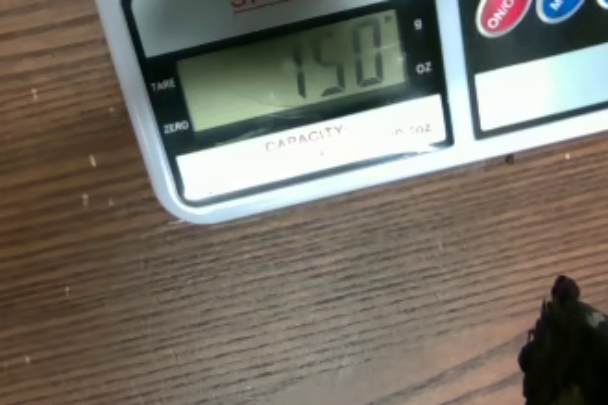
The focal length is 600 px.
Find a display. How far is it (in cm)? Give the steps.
Position in the image: (329, 63)
Edge pixels: (188, 98), (400, 46)
Apparent span = sqrt((400 - 188)**2 + (98 - 46)**2) = 218 px
Actual span ~ 5.1 cm
Depth = focal length * actual span / apparent span = 600 * 5.1 / 218 = 14.0 cm
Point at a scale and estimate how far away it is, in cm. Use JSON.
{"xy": [396, 12], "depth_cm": 13.7}
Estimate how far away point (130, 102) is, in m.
0.139
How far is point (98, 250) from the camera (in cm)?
16.5
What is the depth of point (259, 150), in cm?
14.5
